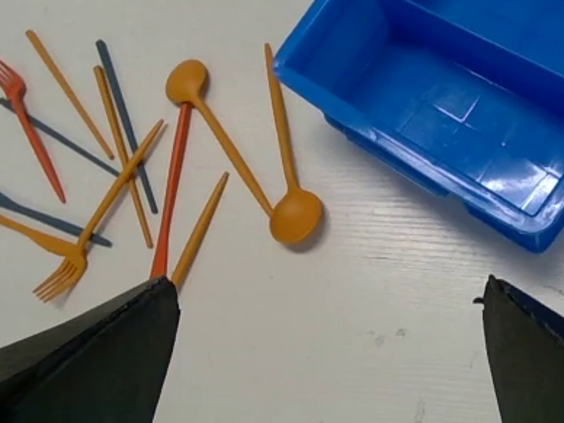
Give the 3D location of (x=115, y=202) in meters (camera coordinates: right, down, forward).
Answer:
(-0.139, -0.007, 0.503)

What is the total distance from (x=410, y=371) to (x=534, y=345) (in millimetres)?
271

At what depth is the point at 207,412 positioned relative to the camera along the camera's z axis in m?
0.418

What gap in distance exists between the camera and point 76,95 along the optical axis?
555 mm

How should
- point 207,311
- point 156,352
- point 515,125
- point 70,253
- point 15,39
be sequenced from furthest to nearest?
point 15,39 → point 70,253 → point 207,311 → point 515,125 → point 156,352

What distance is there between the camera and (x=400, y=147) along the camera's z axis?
31.6 cm

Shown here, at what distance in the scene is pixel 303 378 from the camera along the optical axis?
0.391 metres

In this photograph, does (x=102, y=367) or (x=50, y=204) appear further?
(x=50, y=204)

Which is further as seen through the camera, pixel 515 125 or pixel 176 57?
pixel 176 57

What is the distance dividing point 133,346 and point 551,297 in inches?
11.35

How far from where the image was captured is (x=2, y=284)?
538mm

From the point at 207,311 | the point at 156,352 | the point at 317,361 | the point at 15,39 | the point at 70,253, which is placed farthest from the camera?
the point at 15,39

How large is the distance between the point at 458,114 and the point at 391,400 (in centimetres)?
19.8

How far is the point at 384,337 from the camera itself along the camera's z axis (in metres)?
0.372

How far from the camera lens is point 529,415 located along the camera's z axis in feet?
0.341

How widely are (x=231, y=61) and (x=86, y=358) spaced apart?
0.412 meters

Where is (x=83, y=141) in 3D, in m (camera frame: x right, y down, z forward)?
(-0.176, -0.062, 0.536)

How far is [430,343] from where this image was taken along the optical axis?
35.8 cm

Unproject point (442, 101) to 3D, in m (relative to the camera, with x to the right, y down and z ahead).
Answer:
(0.112, -0.077, 0.390)

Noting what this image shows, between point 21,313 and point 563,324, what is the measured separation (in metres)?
0.505

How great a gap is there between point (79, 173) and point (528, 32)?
0.389 meters

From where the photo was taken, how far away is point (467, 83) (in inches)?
15.17

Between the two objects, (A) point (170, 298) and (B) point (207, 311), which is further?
(B) point (207, 311)
